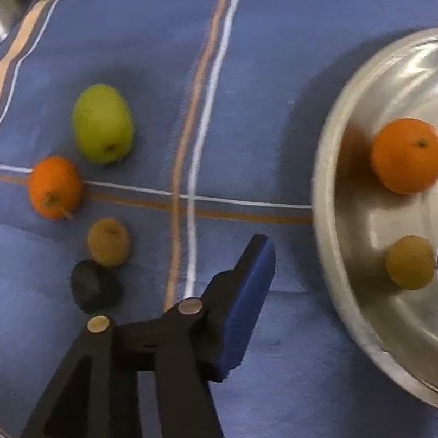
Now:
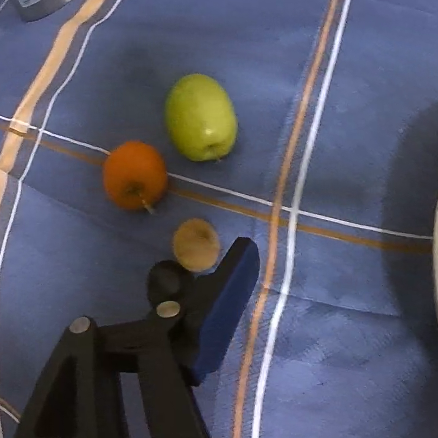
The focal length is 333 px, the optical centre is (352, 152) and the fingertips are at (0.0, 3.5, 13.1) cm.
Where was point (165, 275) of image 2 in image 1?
[84, 274]
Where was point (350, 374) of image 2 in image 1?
[263, 357]
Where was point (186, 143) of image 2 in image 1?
[89, 149]
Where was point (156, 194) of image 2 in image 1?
[71, 201]
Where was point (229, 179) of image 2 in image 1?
[133, 176]
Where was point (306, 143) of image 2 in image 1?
[198, 130]
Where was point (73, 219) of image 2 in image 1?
[17, 239]
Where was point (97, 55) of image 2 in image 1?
[26, 85]
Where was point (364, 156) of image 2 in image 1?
[255, 133]
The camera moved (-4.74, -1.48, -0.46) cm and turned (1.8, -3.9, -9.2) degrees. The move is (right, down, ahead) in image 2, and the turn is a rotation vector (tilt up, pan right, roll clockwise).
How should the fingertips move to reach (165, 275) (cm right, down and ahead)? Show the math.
In image 1: (84, 274)
Lens distortion: too large to triangulate
Depth by eye ≈ 12.9 cm
Right of the camera ≈ -8.7 cm
Down from the camera ≈ 5.7 cm
Offset = (right, down, depth) - fingertips = (-8.7, 5.7, 12.9) - (0.0, 3.5, 13.1) = (-8.7, 2.2, -0.2) cm
Is that point where the fingertips would close? no
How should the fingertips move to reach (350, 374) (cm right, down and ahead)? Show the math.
In image 1: (263, 357)
Lens distortion: too large to triangulate
Depth by eye ≈ 14.1 cm
Right of the camera ≈ -0.1 cm
Down from the camera ≈ 11.2 cm
Offset = (right, down, depth) - fingertips = (-0.1, 11.2, 14.1) - (0.0, 3.5, 13.1) = (-0.1, 7.7, 1.0) cm
Is that point where the fingertips would close? no
